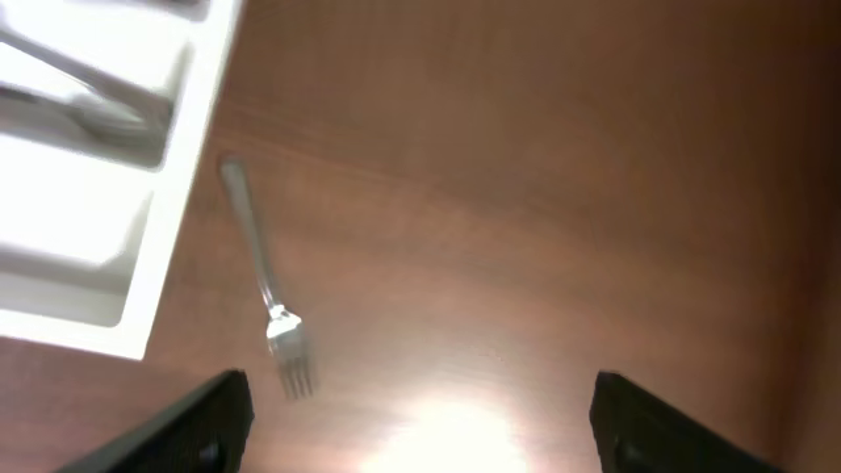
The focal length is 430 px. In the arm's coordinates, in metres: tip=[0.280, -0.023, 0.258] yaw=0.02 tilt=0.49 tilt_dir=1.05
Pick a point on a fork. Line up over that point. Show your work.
Fork: at (284, 329)
Spot straight below the gripper: (333, 273)
Gap right in the image ≈ -0.039 m
Gap up in the image ≈ -0.044 m
Image right, in the arm's axes = (cos(yaw), sin(yaw)) = (cos(0.02), sin(0.02)) = (1.000, 0.020)
Image up, in the arm's axes = (-sin(yaw), cos(yaw)) = (-0.020, 1.000)
Move = gap right × image right + gap up × image up = -0.039 × (1.000, 0.020) + (-0.044) × (-0.020, 1.000) = (-0.038, -0.045) m
Target = tip + move = (0.280, -0.023) + (-0.038, -0.045) = (0.242, -0.068) m
Distance to move = √((-0.038)² + (-0.045)²) = 0.059 m
Already lined up (within 0.02 m)? 0.059 ≥ 0.02, so no
